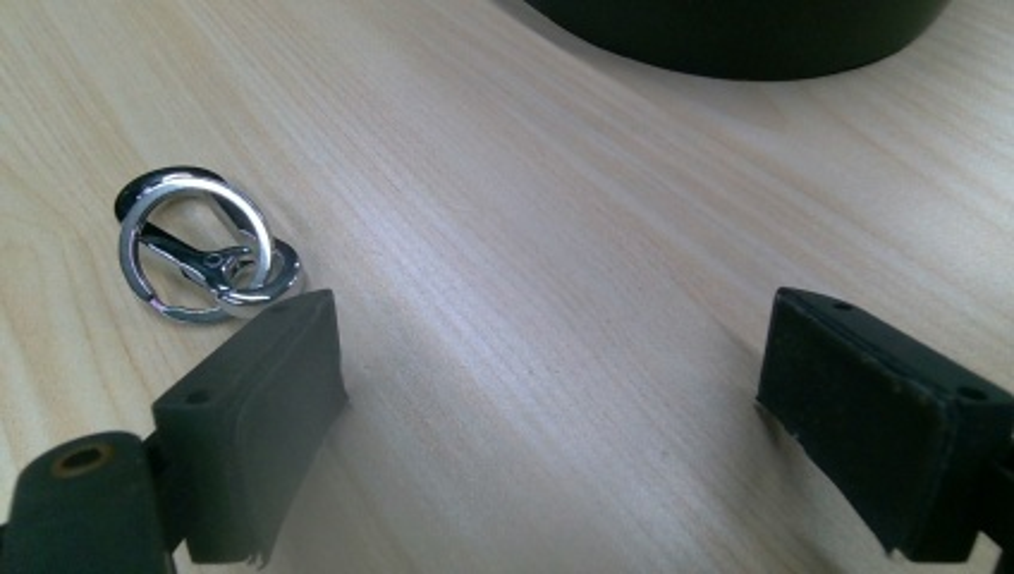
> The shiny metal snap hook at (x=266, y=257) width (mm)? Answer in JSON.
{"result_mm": 30}
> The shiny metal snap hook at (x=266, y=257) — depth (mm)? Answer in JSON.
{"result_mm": 110}
